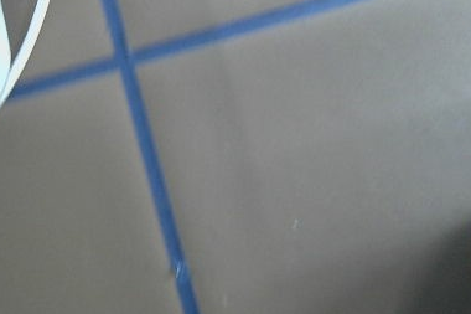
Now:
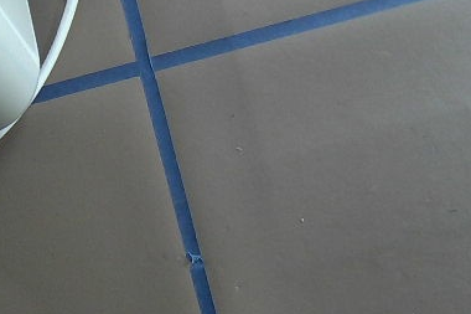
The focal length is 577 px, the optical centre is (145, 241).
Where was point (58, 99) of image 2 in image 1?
[34, 99]
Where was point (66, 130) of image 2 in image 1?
[40, 130]
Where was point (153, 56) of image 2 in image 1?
[132, 50]
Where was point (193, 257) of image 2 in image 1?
[178, 267]
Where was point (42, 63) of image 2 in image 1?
[14, 59]
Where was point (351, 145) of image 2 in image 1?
[346, 141]
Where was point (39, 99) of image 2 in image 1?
[13, 98]
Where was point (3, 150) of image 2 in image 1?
out of view
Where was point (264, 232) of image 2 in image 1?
[255, 236]
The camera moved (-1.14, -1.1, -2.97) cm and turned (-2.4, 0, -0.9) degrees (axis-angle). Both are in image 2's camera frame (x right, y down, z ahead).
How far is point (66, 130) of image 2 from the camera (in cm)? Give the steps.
Match in image 1: (40, 130)
Lens distortion: small
With the camera's turn undone = (40, 130) rotated by (2.4, 0, 0.9) degrees = (41, 103)
Shift in y = 103 - 130 = -27 px
Pixels from centre = 103 - 241 = -138 px
Depth = (focal length * move down - pixels from centre * move ahead) / shift = (577 * (-1.1) - (-138) * (-2.97)) / (-27) = (-634.7 - 409.86) / (-27) = -1044.56 / (-27) = 38.7 cm
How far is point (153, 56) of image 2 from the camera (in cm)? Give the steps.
Match in image 1: (132, 50)
Lens distortion: small
With the camera's turn undone = (132, 50) rotated by (2.4, 0, 0.9) degrees = (135, 23)
Shift in y = 23 - 56 = -33 px
Pixels from centre = 23 - 241 = -218 px
Depth = (focal length * move down - pixels from centre * move ahead) / shift = (577 * (-1.1) - (-218) * (-2.97)) / (-33) = (-634.7 - 647.46) / (-33) = -1282.16 / (-33) = 38.9 cm
